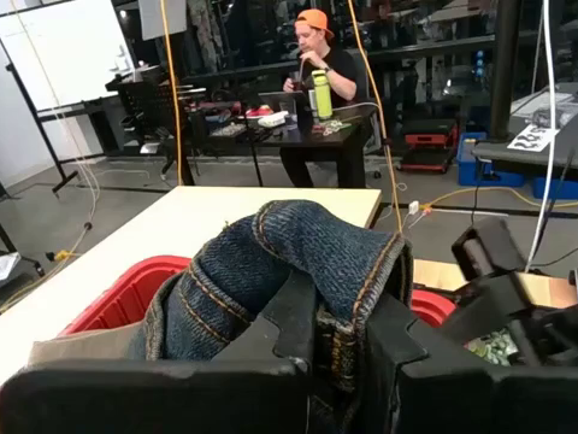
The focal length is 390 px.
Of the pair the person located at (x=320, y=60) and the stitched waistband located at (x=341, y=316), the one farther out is the person.
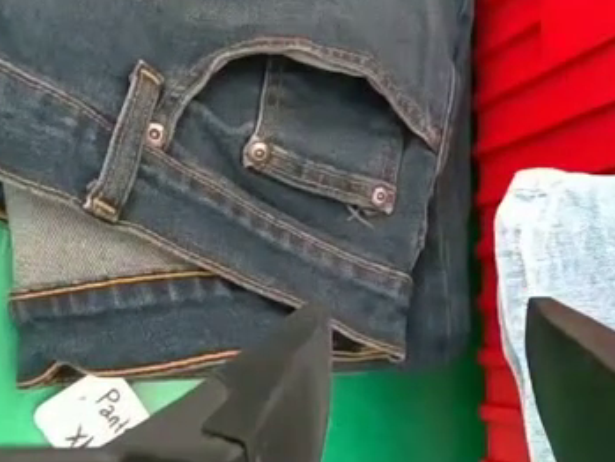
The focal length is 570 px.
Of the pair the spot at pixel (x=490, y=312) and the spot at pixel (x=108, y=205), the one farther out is the spot at pixel (x=490, y=312).
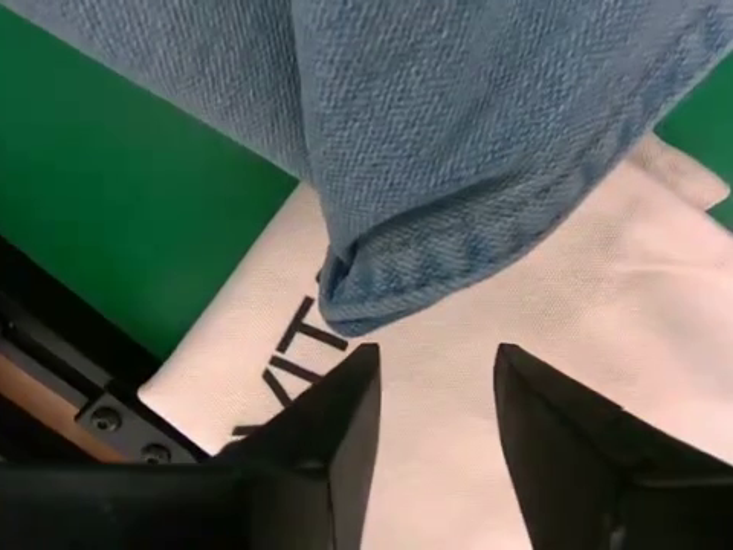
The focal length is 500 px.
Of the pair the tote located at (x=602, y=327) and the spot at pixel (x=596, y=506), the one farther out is the tote located at (x=602, y=327).
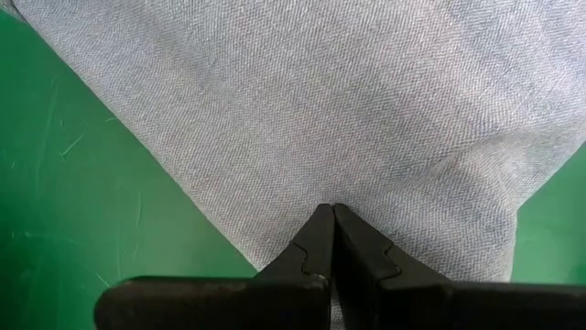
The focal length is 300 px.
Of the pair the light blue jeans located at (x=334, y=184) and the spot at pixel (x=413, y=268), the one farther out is the light blue jeans located at (x=334, y=184).
